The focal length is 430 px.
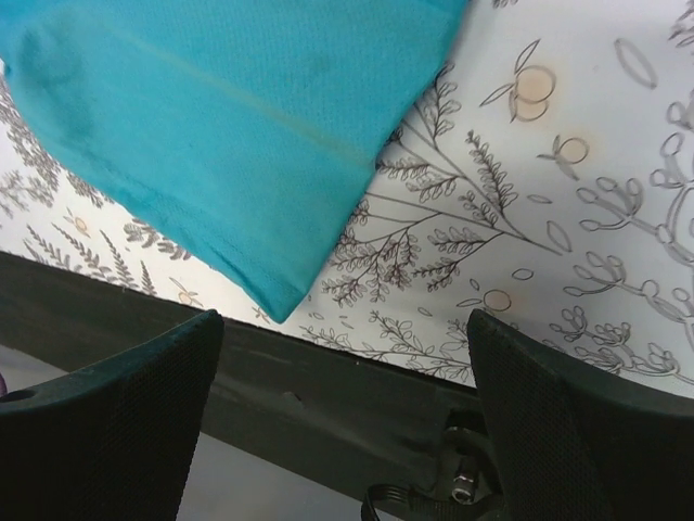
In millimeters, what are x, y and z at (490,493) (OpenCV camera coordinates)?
(67, 106, 197)

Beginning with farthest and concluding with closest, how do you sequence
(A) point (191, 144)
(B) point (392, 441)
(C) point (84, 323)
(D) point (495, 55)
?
(C) point (84, 323) > (B) point (392, 441) > (A) point (191, 144) > (D) point (495, 55)

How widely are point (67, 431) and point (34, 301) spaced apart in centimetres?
31.3

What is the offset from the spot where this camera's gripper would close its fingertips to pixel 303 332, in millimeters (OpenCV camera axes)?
(-19, 12, 50)

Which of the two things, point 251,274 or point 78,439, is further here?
point 251,274

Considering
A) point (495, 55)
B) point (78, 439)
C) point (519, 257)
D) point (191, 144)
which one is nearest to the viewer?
point (78, 439)

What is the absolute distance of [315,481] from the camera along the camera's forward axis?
0.274 meters

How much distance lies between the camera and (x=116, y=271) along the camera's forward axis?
24.3cm

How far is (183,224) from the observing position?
185 mm

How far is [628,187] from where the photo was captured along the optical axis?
0.111m

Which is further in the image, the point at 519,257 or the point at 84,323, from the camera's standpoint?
the point at 84,323

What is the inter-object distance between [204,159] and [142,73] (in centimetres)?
3.7

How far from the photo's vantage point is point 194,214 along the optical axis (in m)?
0.183

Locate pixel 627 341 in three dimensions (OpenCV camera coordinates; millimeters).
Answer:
(88, 24, 133)

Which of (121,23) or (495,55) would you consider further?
(121,23)

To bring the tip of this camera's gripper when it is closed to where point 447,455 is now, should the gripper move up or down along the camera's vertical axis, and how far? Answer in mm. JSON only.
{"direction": "down", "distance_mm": 69}

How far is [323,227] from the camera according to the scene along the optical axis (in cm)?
15.9

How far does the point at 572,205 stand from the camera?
119 mm

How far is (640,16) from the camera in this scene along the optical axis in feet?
0.304

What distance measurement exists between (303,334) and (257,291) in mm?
33

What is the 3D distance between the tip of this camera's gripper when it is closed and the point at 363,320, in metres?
0.031

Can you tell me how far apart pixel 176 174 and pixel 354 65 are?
95mm

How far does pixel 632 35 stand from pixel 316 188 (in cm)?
9.7

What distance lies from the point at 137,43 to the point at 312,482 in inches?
10.15

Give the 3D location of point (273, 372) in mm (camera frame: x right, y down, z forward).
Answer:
(-39, 57, 227)

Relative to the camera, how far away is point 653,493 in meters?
0.061

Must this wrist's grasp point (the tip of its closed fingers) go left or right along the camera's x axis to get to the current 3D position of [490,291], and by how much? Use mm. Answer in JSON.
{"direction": "right", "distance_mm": 50}
